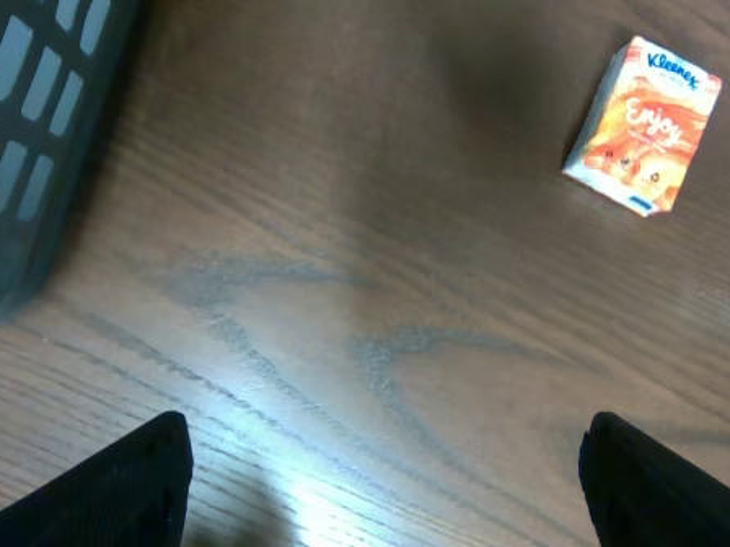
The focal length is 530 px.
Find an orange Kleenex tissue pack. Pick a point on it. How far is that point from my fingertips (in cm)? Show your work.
Where the fingertips would meet: pixel (378, 442), depth ≈ 9.5 cm
Orange Kleenex tissue pack: pixel (634, 148), depth ≈ 24.9 cm
Forward = object depth - fingertip depth = 24.9 - 9.5 = 15.4 cm
Right of the fingertips ≈ 12.0 cm
Down from the fingertips ≈ -8.4 cm
Distance = √(forward² + right² + down²) = √(15.4² + 12.0² + (-8.4)²) = 21.3 cm
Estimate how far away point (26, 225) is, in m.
0.210
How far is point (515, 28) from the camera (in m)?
0.282
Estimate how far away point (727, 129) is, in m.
0.285
